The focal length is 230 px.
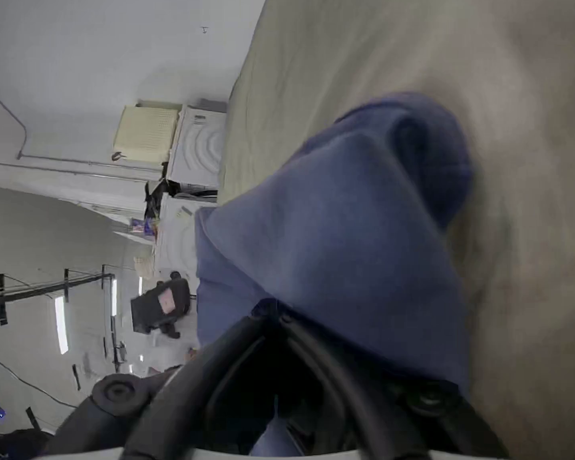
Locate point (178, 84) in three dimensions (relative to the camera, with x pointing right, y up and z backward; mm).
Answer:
(-741, 971, -1203)

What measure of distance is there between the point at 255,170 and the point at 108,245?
521.4 centimetres

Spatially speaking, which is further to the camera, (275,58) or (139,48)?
(139,48)

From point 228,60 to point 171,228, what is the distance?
1.040 meters

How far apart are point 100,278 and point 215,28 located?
16.745 feet

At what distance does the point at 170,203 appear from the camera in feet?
3.977

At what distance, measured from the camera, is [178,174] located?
1249mm

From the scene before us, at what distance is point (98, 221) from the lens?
3746 mm

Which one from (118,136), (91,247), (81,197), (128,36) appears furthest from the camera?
(91,247)

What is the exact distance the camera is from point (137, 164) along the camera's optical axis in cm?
192.3

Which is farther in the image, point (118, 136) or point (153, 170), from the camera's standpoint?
point (153, 170)

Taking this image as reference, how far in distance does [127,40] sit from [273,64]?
129.3 centimetres

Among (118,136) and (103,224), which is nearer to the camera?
(118,136)

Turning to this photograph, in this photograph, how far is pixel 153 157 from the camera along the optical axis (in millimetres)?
1432

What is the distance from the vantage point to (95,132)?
5.334 ft

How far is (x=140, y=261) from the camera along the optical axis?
126.2 centimetres

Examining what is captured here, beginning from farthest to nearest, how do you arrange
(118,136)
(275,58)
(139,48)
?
(118,136)
(139,48)
(275,58)

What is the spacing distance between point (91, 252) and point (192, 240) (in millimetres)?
4311

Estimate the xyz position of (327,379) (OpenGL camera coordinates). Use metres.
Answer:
(0.012, -0.047, -0.061)

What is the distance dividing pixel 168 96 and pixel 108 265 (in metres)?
4.265

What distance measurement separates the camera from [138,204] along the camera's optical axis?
2112mm

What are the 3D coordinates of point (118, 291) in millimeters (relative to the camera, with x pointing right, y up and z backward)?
(-3563, -1424, -3880)

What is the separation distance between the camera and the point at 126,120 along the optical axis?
1.258 meters
